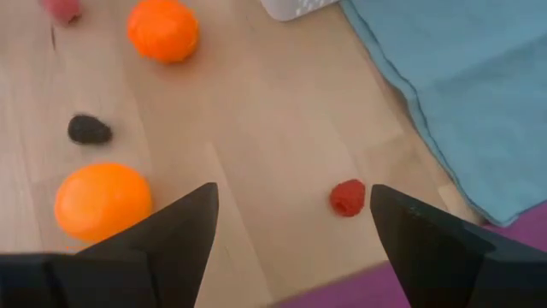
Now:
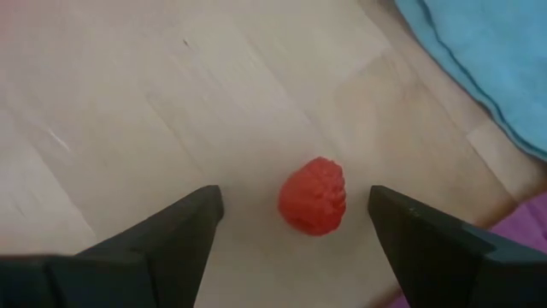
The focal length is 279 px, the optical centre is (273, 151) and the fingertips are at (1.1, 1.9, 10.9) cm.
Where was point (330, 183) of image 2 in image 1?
[358, 191]
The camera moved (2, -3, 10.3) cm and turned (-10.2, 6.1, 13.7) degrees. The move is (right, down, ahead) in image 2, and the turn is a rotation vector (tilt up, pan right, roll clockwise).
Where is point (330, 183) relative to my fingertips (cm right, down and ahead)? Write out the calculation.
In image 1: (358, 191)
Lens distortion: small
Without the rotation = (358, 191) rotated by (10.2, -6.1, -13.7) degrees = (327, 124)
Disparity in y = 124 − 183 = -59 px
Pixels from centre = 124 − 151 = -27 px
Depth = (focal length × move down − pixels from centre × move ahead) ÷ disparity = (279 × (-3) − (-27) × 10.3) ÷ (-59) = (-837 − (-278.1)) ÷ (-59) = -558.9 ÷ (-59) = 9.5 cm
Right of the camera = (x − centre x) × depth ÷ focal length = (330 − 273) × 9.5 ÷ 279 = 1.9 cm
Down from the camera = (y − centre y) × depth ÷ focal length = (183 − 151) × 9.5 ÷ 279 = 1.1 cm
Offset = (right, down, depth) − fingertips = (1.9, 1.1, 9.5) − (1.1, 1.9, 10.9) = (0.8, -0.8, -1.4) cm
Between the fingers? maybe
